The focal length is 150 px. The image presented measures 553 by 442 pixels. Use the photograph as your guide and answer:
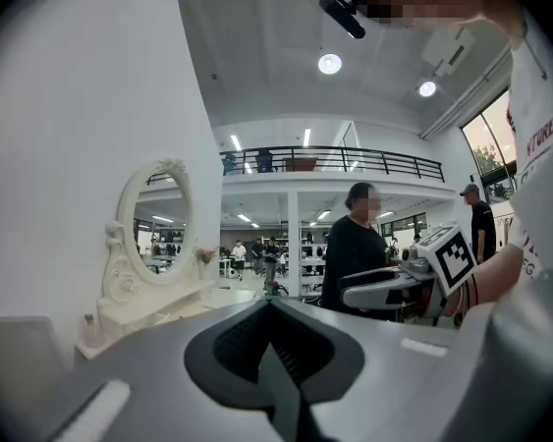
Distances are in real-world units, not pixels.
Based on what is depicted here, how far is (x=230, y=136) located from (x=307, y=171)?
2889mm

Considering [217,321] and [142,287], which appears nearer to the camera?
[217,321]

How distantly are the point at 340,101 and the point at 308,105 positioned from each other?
82.6 cm

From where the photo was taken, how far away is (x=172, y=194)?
80.5 cm

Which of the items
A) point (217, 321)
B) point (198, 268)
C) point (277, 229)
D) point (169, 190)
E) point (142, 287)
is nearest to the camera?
point (217, 321)

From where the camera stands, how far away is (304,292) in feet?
11.542

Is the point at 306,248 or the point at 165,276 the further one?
the point at 306,248

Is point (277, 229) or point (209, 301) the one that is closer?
point (209, 301)

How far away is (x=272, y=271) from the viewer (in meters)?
4.186

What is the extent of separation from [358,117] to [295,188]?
9.326 ft

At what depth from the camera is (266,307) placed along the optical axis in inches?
3.71

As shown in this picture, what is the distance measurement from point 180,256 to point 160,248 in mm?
170

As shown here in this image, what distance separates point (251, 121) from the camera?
3.680 meters

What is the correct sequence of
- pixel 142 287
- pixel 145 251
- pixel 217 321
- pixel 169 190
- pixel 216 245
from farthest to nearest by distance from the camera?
1. pixel 216 245
2. pixel 169 190
3. pixel 145 251
4. pixel 142 287
5. pixel 217 321

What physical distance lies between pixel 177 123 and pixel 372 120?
481.1 centimetres

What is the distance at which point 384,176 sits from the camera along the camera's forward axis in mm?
3143

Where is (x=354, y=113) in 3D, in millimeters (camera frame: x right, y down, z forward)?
(2112, -2933, 3304)

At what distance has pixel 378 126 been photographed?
140.93 inches

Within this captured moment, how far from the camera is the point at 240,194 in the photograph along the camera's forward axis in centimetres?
344.9

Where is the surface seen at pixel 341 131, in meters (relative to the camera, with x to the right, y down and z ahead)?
(2.017, -2.803, 4.049)

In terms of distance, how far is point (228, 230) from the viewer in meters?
5.701

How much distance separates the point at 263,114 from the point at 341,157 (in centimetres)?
234.6

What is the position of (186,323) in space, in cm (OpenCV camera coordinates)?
(-4.8, 5.5, 6.1)
